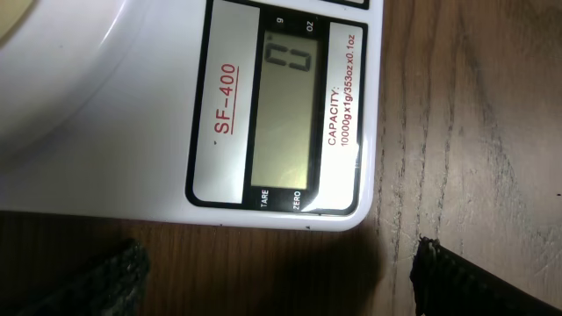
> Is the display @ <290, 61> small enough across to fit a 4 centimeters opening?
yes
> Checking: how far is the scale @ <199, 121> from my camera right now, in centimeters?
About 9.0 centimeters from the camera.
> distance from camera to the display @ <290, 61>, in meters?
0.097 meters, roughly.
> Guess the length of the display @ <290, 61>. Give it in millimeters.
close to 52 millimeters
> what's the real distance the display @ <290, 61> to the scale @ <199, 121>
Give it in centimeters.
That's roughly 3.6 centimeters.
